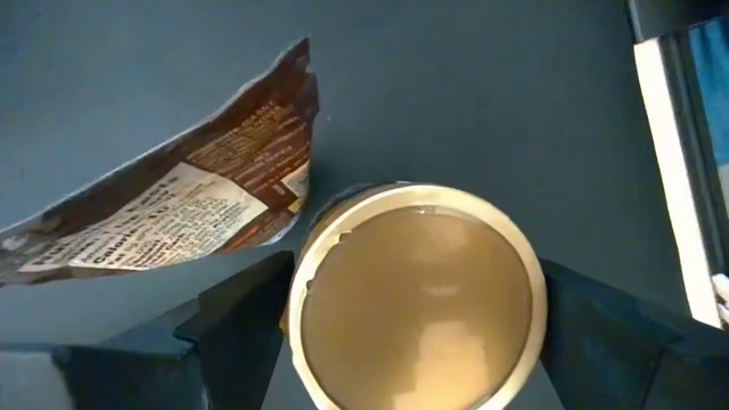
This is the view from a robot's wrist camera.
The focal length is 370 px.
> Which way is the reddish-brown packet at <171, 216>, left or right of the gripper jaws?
left
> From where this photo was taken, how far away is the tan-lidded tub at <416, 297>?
8.1 cm
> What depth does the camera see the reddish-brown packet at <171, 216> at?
9.2 cm
